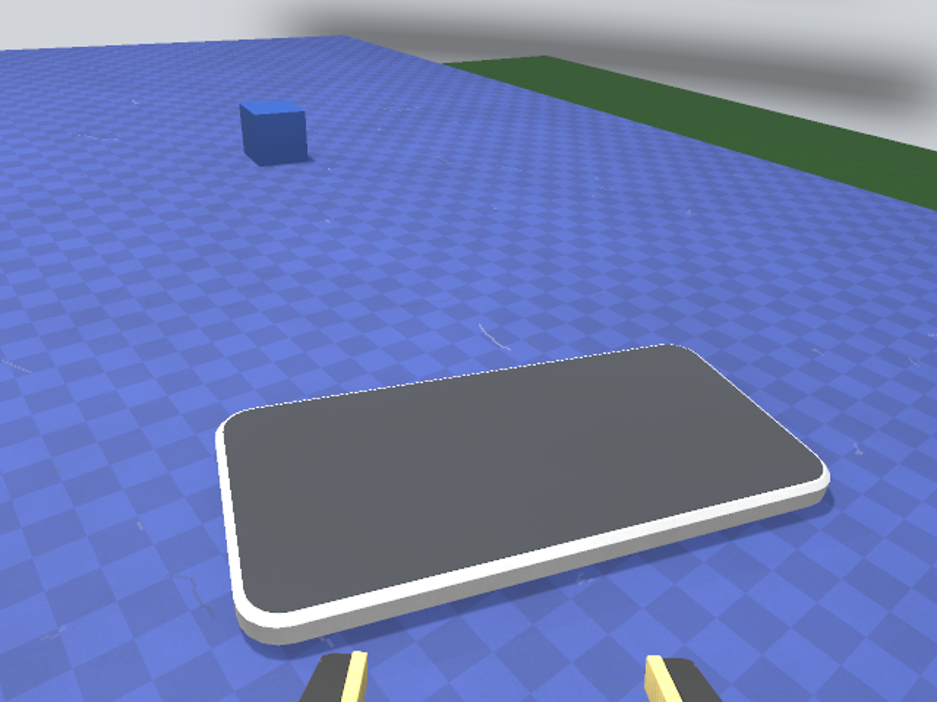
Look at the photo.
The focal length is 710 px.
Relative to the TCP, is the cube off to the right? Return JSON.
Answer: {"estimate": false}
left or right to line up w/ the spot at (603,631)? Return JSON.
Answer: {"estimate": "right"}
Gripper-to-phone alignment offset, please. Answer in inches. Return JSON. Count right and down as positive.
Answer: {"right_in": 0.0, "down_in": -0.4}
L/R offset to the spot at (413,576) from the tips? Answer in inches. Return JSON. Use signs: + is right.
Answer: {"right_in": -0.6}
